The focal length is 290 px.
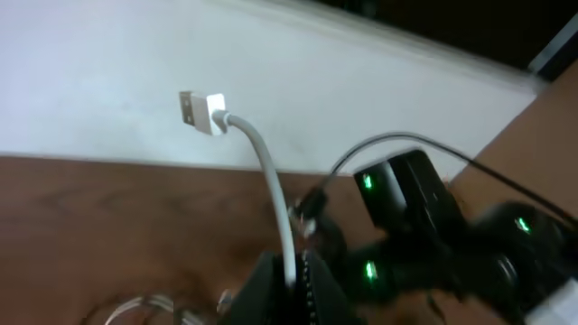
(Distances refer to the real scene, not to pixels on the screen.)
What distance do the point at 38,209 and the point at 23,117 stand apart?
0.15 m

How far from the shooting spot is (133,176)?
58.5 centimetres

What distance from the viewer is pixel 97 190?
536 mm

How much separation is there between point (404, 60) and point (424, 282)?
1.547 ft

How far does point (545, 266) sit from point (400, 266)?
0.10m

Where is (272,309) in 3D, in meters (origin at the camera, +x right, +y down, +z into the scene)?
(-0.004, 0.034, 0.069)

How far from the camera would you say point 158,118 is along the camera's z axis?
1.790ft

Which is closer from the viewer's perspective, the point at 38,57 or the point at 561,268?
the point at 561,268

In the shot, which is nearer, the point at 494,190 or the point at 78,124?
the point at 78,124

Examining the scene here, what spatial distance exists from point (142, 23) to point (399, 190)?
16.57 inches

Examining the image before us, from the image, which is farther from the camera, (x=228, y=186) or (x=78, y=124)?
(x=228, y=186)

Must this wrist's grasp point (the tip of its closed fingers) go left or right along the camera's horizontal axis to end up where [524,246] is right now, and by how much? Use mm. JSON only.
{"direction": "right", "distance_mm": 153}

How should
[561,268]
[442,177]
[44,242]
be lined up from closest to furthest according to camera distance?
1. [561,268]
2. [44,242]
3. [442,177]

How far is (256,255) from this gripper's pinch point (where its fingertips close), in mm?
497

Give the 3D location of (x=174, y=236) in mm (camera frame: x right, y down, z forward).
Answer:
(-212, 135, 531)

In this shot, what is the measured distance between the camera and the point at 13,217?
0.46 meters

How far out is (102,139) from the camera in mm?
549

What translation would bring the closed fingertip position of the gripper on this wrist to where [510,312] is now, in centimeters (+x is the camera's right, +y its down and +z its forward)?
(14.8, 6.7, 9.9)

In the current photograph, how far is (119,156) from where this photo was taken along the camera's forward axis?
0.59 meters

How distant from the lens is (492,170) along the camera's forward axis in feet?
2.89

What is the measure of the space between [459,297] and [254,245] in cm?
42.3

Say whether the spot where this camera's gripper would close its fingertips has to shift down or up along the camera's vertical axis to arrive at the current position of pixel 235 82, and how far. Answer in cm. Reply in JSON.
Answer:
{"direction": "up", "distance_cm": 17.9}

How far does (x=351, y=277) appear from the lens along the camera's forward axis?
0.920 feet

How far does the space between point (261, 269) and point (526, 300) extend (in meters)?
0.20

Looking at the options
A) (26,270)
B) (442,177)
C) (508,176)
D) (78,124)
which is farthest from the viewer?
(442,177)

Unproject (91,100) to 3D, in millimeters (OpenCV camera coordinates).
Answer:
(-336, -105, 488)

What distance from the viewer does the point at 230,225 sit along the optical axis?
0.59m
